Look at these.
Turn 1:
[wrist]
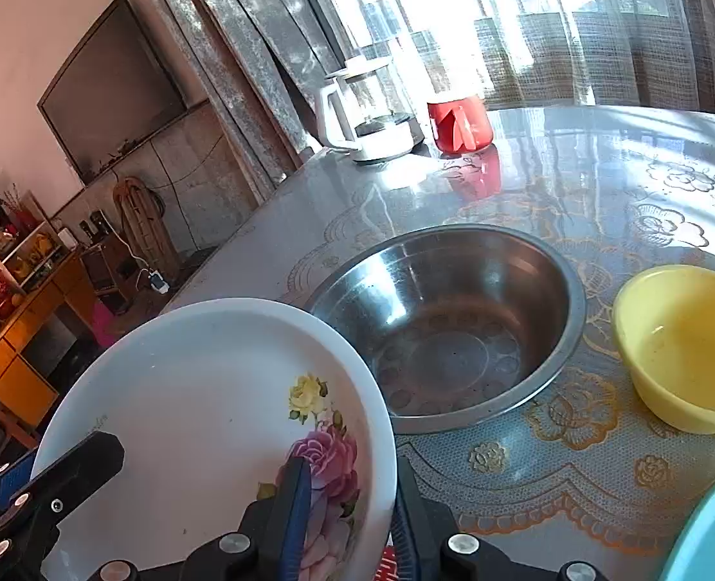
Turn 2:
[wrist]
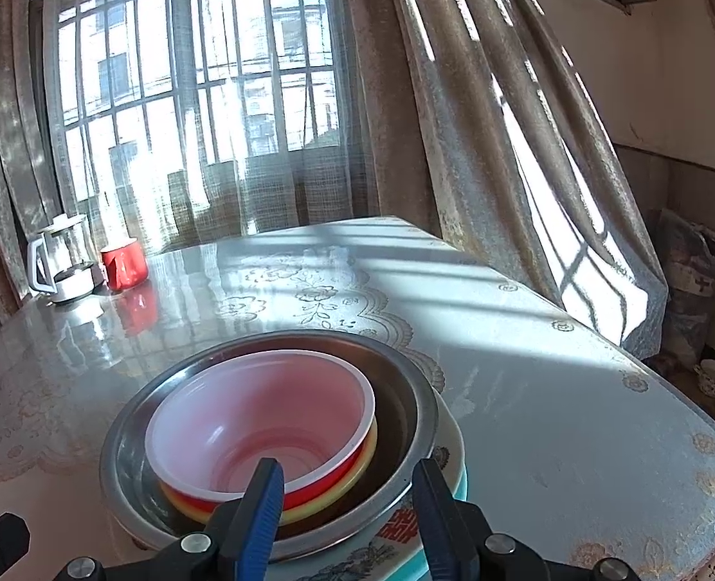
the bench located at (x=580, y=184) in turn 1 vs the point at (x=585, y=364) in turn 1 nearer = the point at (x=585, y=364) in turn 1
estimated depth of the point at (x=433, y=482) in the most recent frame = 9.6 centimetres
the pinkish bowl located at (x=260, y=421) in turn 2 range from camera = 21.8 centimetres
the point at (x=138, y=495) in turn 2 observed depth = 14.6 centimetres
